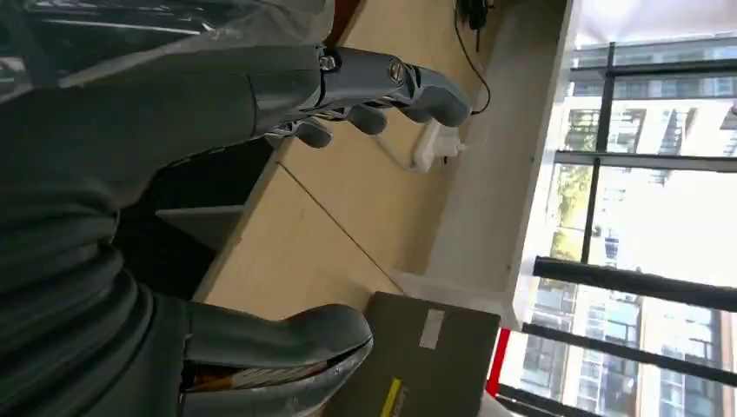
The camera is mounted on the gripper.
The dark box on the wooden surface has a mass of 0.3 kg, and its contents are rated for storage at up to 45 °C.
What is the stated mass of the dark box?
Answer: 0.3 kg
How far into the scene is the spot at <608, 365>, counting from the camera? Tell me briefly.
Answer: It's 66.8 inches away.
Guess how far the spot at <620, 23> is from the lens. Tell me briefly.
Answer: I'd estimate 70.1 inches.
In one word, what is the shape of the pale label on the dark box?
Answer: Rectangular
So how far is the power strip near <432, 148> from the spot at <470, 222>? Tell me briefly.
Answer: Around 6.7 inches, point to point.
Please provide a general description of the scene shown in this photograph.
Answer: A dark robotic hand with several fingers extends from the left side of the view over a light wooden surface. A dark box, a white electrical item and a black cable are visible nearby. Large windows on the right look out onto buildings in bright daylight.
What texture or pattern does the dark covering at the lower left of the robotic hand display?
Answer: It displays a series of ridged folds.
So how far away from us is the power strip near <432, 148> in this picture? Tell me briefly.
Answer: Approximately 27.2 inches.
